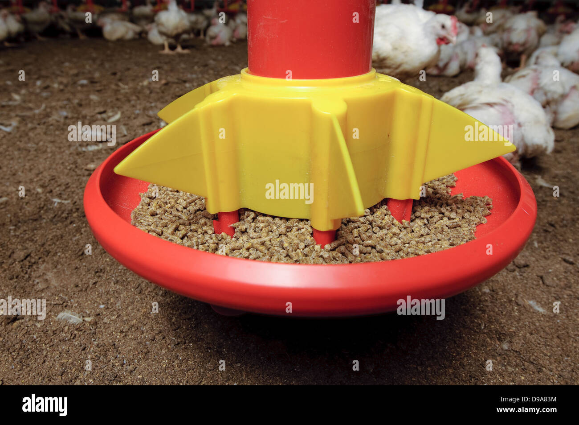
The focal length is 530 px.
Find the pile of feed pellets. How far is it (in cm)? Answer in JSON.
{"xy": [299, 241], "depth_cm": 45.1}
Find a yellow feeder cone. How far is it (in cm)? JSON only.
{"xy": [308, 145], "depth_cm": 42.4}
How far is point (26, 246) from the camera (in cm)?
73.3
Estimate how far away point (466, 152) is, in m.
0.457
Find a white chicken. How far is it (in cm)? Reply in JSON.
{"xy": [503, 108], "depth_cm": 91.6}
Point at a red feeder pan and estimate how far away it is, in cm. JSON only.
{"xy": [313, 278], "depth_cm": 35.9}
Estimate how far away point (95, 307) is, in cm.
63.9
